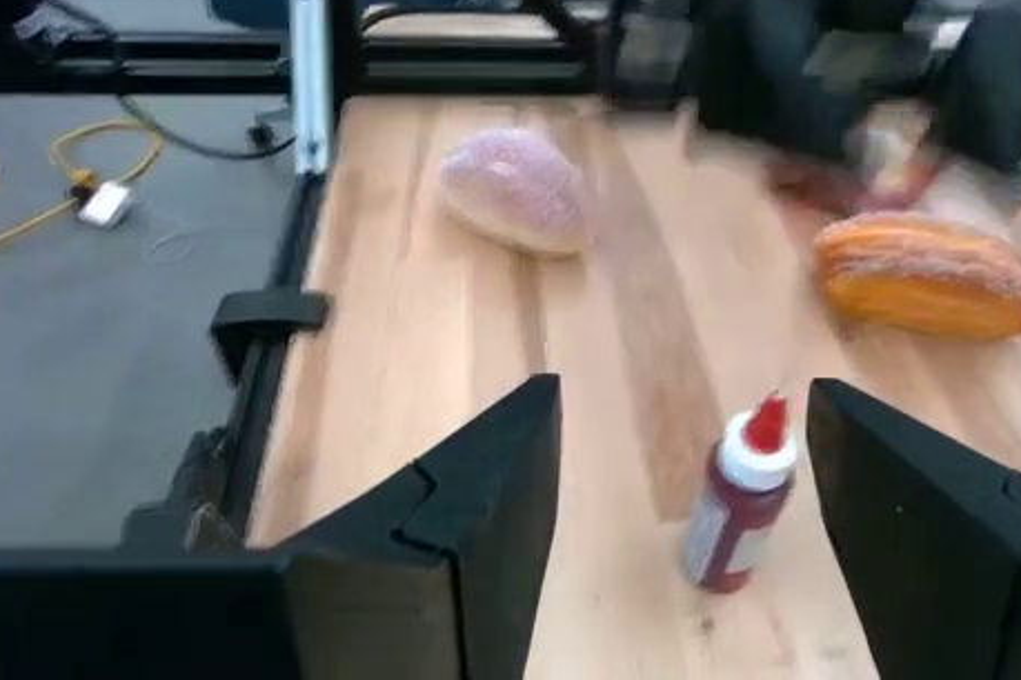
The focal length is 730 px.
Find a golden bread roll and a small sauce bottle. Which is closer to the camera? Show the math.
Golden bread roll: pixel (917, 272), depth ≈ 42.2 cm
Small sauce bottle: pixel (755, 454), depth ≈ 26.4 cm
Depths: 26.4 < 42.2
Closer to the camera: small sauce bottle
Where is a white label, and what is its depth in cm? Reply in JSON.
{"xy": [710, 514], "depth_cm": 28.7}
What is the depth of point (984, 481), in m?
0.072
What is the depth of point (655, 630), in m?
0.307
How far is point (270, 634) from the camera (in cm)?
3.7
